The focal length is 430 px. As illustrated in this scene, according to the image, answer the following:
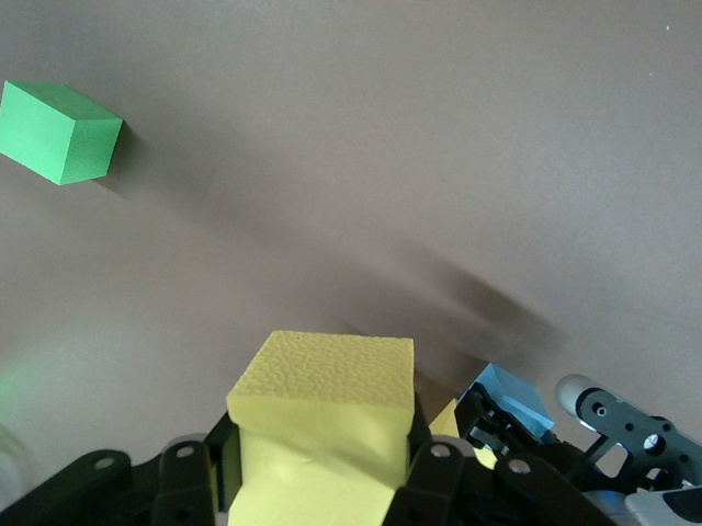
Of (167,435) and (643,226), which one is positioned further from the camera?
(167,435)

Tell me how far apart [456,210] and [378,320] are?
5.46 inches

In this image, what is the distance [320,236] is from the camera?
420 mm

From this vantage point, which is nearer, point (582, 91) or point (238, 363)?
point (582, 91)

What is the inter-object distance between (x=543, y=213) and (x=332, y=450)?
1.106 ft

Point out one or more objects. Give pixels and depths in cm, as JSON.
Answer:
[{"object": "yellow block", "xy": [324, 404], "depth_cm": 12.6}]

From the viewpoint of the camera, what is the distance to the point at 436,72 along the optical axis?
1.172 ft

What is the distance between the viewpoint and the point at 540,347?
1.456ft

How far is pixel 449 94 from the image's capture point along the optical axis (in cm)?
36.2

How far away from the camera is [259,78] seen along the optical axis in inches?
14.59

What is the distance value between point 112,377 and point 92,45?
1.185ft

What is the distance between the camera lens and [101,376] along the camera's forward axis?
1.672 feet

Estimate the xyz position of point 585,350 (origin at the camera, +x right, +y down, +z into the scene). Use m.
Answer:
(0.240, 0.086, 0.440)

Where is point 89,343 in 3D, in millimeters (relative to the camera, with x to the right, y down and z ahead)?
(-310, 89, 493)

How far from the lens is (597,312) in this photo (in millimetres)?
424

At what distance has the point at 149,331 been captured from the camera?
1.572ft

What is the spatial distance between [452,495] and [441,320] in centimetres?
35.7

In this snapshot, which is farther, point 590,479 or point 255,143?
point 255,143
